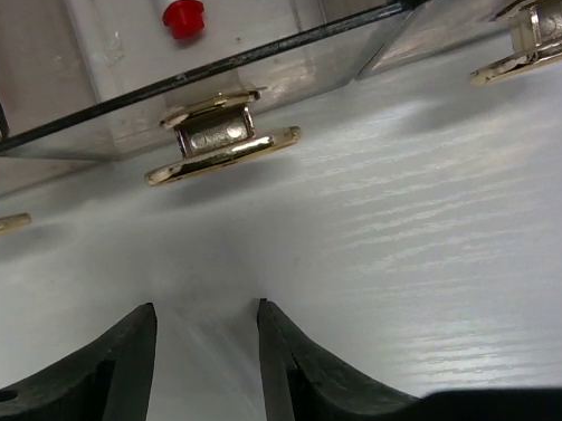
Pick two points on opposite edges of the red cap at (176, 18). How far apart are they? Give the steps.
Actual size ≈ 1.2 cm
Edge pixels: (162, 18), (202, 18)
Size in the image = 202 - 162 = 40 px
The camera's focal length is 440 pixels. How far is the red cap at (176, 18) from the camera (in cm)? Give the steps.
Distance from the camera = focal length × actual size / size in the image = 440 × 1.2 / 40 = 13.2 cm
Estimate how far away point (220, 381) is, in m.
0.161
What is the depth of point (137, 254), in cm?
15.6
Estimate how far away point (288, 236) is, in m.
0.149
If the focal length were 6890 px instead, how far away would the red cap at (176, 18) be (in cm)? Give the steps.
Distance from the camera = focal length × actual size / size in the image = 6890 × 1.2 / 40 = 206.7 cm
